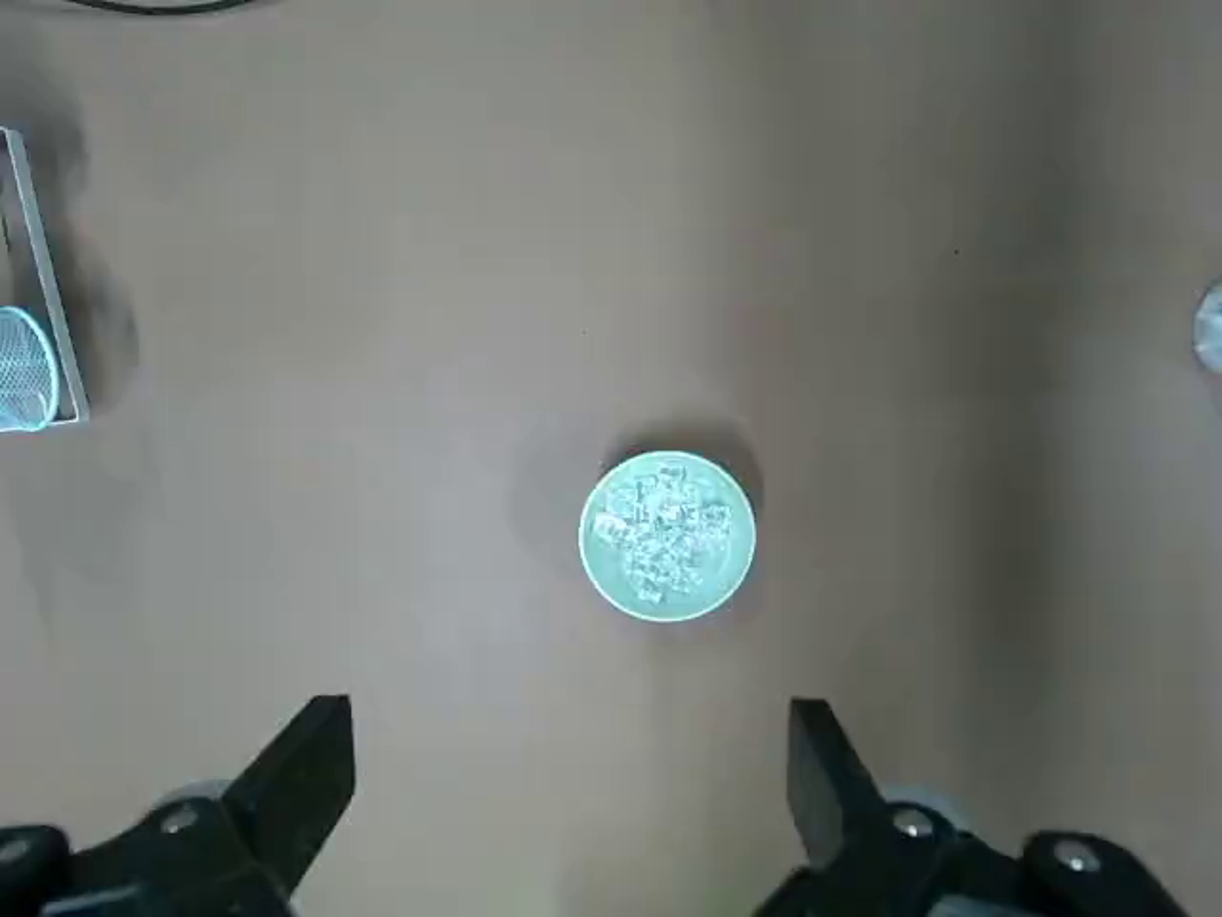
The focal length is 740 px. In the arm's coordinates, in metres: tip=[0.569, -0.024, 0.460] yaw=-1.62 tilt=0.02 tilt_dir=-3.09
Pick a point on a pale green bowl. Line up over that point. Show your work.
Pale green bowl: pixel (600, 558)
Going straight down, the gripper lands at: (612, 450)
Gap right in the image: about -0.010 m
Gap up in the image: about -0.085 m
Image right, in the arm's axes = (cos(yaw), sin(yaw)) = (cos(-1.62), sin(-1.62)) = (-0.049, -0.999)
Image up, in the arm's axes = (-sin(yaw), cos(yaw)) = (0.999, -0.049)
Move = gap right * image right + gap up * image up = -0.010 * (-0.049, -0.999) + (-0.085) * (0.999, -0.049) = (-0.084, 0.014) m
Target = tip + move = (0.569, -0.024) + (-0.084, 0.014) = (0.485, -0.010) m
Length of the move = sqrt((-0.084)^2 + 0.014^2) = 0.085 m
Lined up before the move (within 0.02 m)? 0.085 >= 0.02, so no
